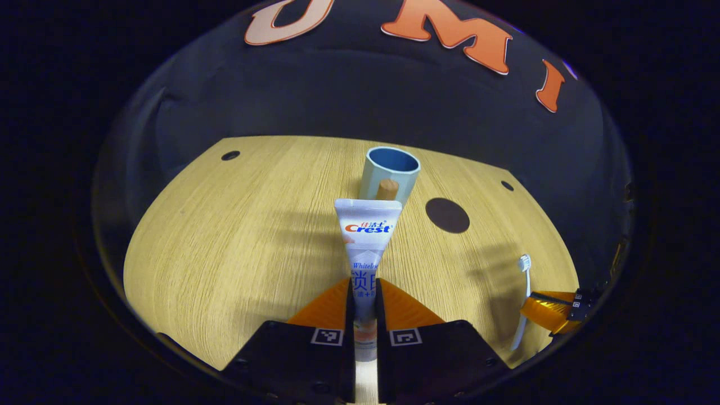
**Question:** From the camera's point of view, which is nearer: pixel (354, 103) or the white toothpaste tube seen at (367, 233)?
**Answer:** white toothpaste tube seen at (367, 233)

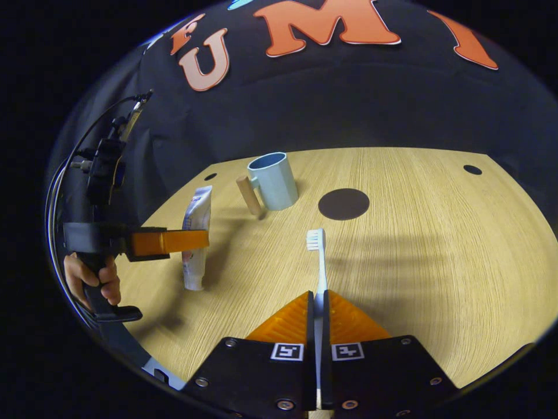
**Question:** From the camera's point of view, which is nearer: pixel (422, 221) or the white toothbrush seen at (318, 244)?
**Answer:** white toothbrush seen at (318, 244)

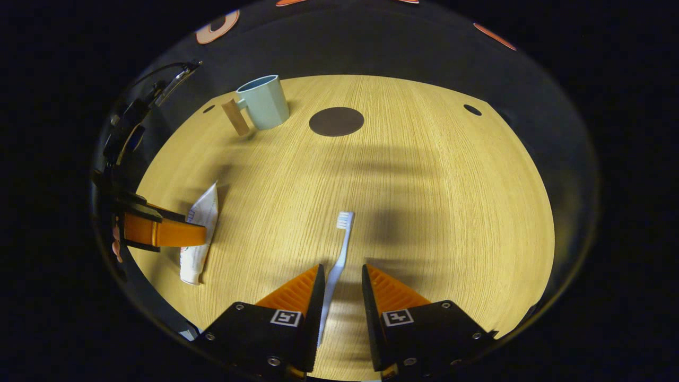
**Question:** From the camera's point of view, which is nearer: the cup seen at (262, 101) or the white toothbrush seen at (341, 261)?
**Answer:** white toothbrush

